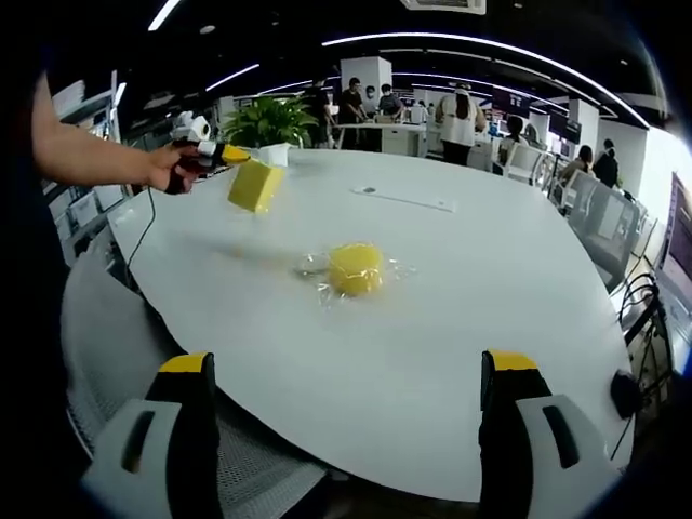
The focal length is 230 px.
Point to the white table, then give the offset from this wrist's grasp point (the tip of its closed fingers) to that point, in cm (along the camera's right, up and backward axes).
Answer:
(453,325), offset (12.4, -3.6, -13.3)

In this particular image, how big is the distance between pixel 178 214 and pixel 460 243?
0.833m

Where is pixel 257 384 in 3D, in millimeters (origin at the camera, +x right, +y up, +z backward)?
(-99, -142, -207)

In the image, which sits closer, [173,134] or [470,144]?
[173,134]

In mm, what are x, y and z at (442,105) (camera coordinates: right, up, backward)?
(1075, 1698, -2016)

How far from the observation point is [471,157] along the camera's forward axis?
244.0 centimetres

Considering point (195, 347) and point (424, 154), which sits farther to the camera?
point (424, 154)

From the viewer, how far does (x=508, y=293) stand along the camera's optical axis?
0.294m

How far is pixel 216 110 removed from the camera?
4630 mm

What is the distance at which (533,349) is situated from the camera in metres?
0.207

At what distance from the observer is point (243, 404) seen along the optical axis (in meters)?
0.184

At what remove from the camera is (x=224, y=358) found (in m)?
0.230

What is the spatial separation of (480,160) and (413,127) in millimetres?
1104

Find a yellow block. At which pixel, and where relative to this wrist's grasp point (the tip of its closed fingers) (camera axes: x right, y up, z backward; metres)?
(255, 185), offset (-0.160, 0.167, -0.207)

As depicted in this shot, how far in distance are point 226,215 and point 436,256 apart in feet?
1.757

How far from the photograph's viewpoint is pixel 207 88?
405.8 cm

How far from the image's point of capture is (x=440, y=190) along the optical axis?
64.7 centimetres

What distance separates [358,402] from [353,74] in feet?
20.247

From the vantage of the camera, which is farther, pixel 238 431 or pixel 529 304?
pixel 529 304
